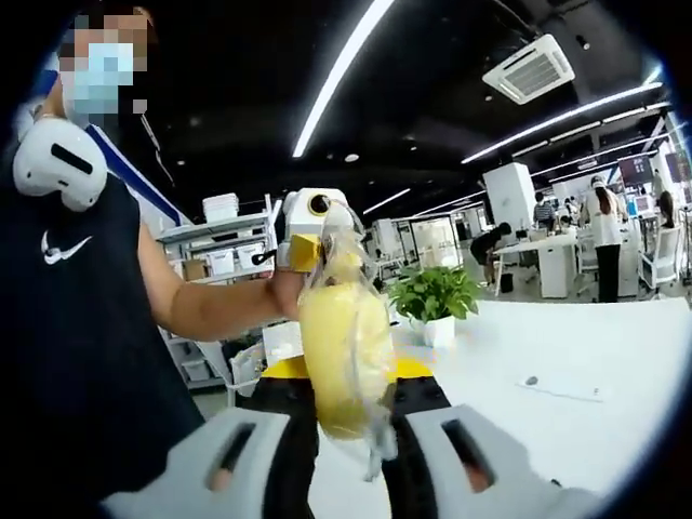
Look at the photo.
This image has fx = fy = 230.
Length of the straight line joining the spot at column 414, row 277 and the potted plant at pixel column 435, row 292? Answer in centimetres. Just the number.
10
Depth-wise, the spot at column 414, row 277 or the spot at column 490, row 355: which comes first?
spot at column 490, row 355
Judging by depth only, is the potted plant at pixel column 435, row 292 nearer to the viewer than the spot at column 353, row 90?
Yes
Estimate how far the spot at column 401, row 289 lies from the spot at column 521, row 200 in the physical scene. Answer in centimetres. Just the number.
517
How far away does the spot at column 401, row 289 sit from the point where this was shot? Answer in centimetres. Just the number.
85
